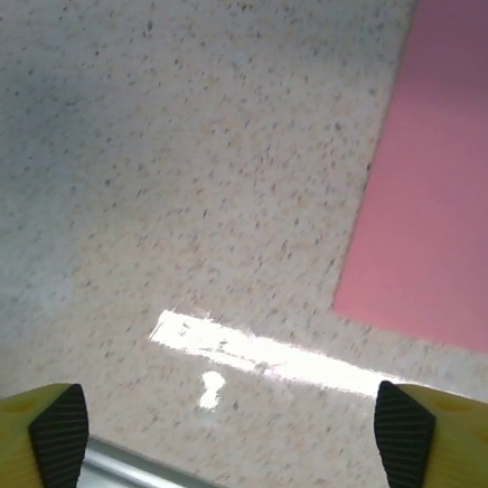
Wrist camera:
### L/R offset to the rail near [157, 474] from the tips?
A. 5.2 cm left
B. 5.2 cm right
A

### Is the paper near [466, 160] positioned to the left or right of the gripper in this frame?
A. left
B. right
B

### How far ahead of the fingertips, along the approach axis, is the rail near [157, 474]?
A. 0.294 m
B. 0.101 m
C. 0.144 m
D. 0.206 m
C

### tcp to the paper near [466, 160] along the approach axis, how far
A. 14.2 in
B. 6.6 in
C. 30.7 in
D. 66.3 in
B

